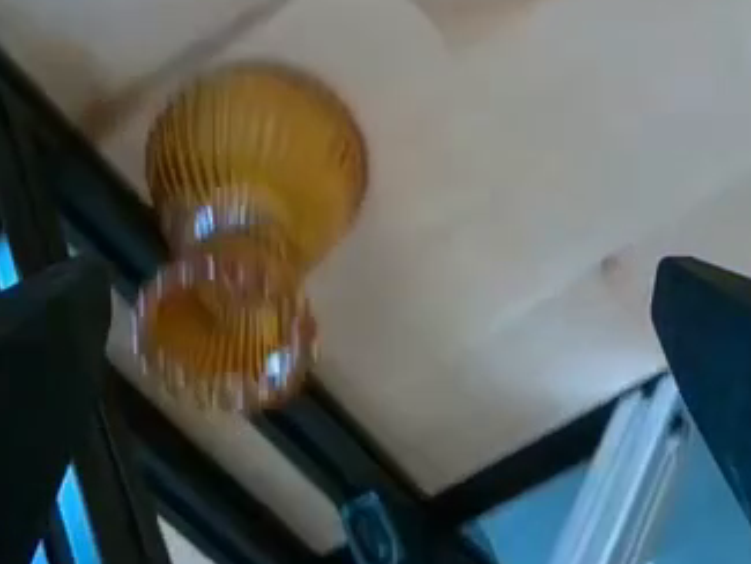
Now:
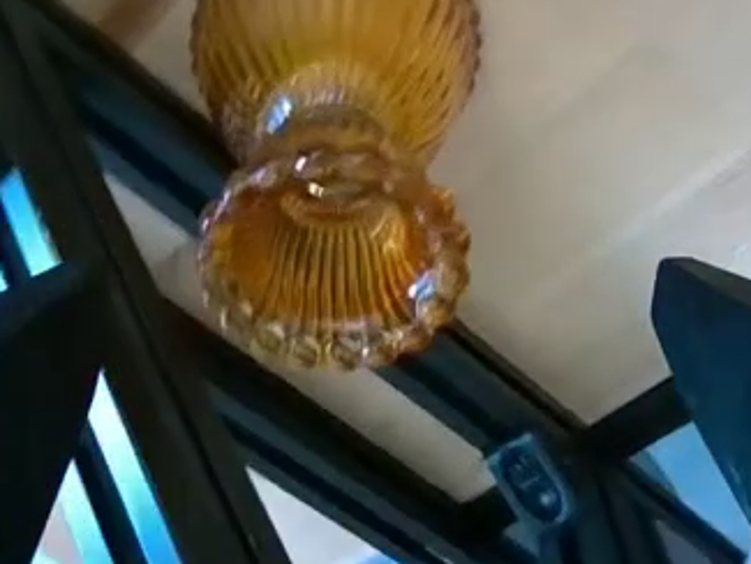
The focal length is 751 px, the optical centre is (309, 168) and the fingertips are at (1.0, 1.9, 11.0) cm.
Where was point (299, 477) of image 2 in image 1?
[191, 520]
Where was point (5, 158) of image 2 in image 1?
out of view
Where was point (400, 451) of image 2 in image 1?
[272, 503]
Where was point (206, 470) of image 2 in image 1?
[120, 491]
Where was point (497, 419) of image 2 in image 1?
[353, 482]
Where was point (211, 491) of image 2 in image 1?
[122, 506]
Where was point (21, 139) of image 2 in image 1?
[10, 211]
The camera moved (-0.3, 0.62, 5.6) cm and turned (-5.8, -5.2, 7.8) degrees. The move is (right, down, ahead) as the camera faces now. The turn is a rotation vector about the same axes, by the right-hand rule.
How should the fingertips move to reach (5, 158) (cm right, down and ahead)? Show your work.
In image 1: out of view, so can't triangulate
Depth ≈ 13.4 cm
Right of the camera = (x − centre x) × depth ÷ focal length = (5 − 309) × 13.4 ÷ 751 = -5.4 cm
Down from the camera = (y − centre y) × depth ÷ focal length = (158 − 168) × 13.4 ÷ 751 = -0.2 cm
Offset = (right, down, depth) − fingertips = (-5.4, -0.2, 13.4) − (1.0, 1.9, 11.0) = (-6.4, -2.1, 2.4) cm
Is that point where the fingertips would close? no
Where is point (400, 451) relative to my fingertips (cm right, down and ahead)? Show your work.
In image 1: (272, 503)
Lens distortion: small
With the camera's turn undone = (272, 503) rotated by (5.8, 5.2, -7.8) degrees = (379, 414)
Disparity in y = 414 − 451 = -37 px
Pixels from centre = 414 − 168 = 246 px
Depth = (focal length × move down − pixels from centre × move ahead) ÷ disparity = (751 × 0.62 − 246 × 5.6) ÷ (-37) = (465.62 − 1377.6) ÷ (-37) = -911.98 ÷ (-37) = 24.6 cm
Right of the camera = (x − centre x) × depth ÷ focal length = (400 − 309) × 24.6 ÷ 751 = 3.0 cm
Down from the camera = (y − centre y) × depth ÷ focal length = (451 − 168) × 24.6 ÷ 751 = 9.3 cm
Offset = (right, down, depth) − fingertips = (3.0, 9.3, 24.6) − (1.0, 1.9, 11.0) = (2.0, 7.4, 13.6) cm
Is that point where the fingertips would close? no
